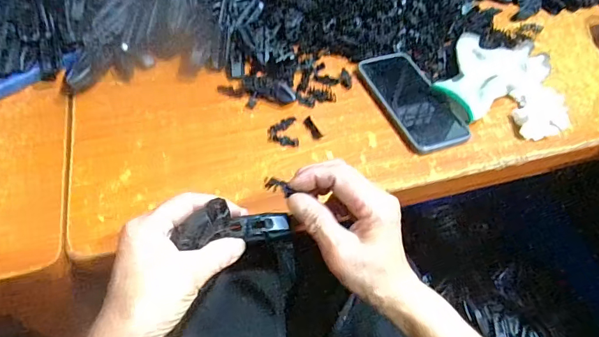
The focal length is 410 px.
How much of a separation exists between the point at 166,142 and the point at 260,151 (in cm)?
10.8

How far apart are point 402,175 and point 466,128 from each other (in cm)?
10.6

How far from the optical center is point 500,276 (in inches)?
32.32

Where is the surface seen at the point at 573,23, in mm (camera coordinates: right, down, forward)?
(453, -239, 677)

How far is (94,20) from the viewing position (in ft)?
1.73

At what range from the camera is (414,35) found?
1.965 ft

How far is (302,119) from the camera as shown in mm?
495

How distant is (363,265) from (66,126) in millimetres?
383

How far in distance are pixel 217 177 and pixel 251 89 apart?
0.14 meters

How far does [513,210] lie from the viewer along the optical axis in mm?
807

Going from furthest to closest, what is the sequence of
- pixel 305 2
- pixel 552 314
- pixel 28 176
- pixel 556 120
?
1. pixel 552 314
2. pixel 305 2
3. pixel 556 120
4. pixel 28 176

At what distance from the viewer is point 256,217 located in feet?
1.13

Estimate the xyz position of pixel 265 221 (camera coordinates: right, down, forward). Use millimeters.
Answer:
(-29, 44, 343)

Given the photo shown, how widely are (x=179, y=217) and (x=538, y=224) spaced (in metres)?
0.71

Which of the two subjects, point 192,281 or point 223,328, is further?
point 223,328

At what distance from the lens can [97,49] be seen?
1.698 ft

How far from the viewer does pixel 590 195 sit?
67.3cm

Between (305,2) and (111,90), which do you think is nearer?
(111,90)

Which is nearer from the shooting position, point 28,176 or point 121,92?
point 28,176

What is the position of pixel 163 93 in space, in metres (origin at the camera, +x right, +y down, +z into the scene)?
(-0.172, -0.095, 0.517)

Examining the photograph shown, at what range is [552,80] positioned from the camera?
22.74 inches

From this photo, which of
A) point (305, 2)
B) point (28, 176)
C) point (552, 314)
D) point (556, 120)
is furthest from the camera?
point (552, 314)

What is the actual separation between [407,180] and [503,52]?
0.836ft
